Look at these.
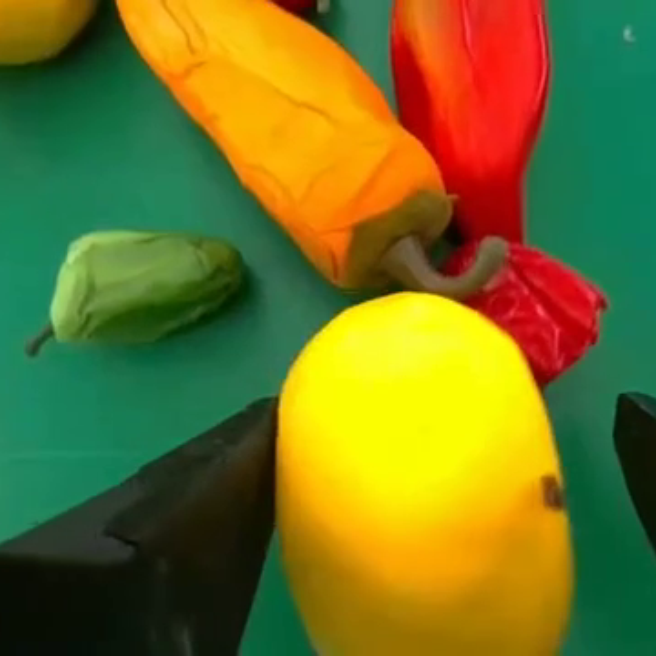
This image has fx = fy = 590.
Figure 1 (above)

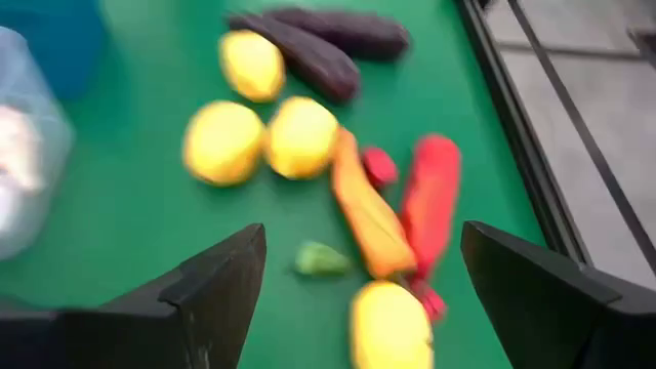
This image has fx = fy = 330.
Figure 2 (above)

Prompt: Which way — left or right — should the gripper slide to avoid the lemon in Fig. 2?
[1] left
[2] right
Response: [2]

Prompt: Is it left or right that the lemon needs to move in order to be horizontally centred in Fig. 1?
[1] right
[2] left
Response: [2]

